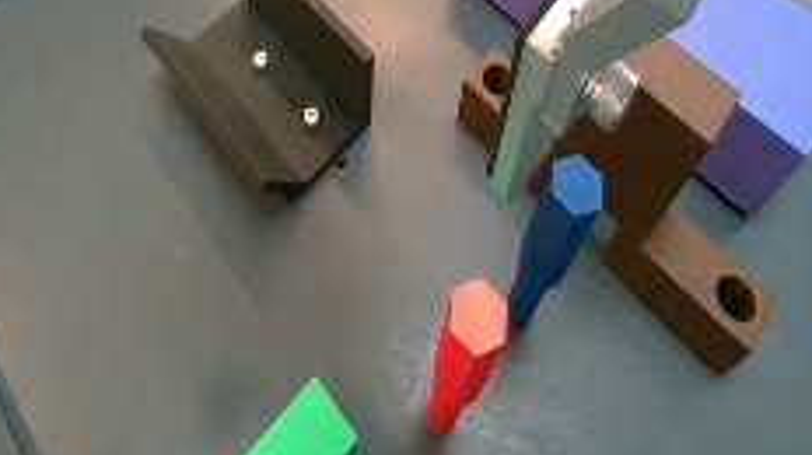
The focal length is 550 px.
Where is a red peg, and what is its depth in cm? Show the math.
Position in the image: (474, 327)
Edge pixels: (439, 350), (493, 365)
Apparent size = √((493 - 439)² + (365 - 350)²) = 56 px
Physical size ≈ 2.0 cm
Distance = focal length × physical size / apparent size = 550 × 2.0 / 56 = 19.6 cm
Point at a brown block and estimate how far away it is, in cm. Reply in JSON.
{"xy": [691, 281], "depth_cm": 27.6}
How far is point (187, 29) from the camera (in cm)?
39.0
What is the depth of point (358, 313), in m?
0.301
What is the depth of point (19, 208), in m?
0.327
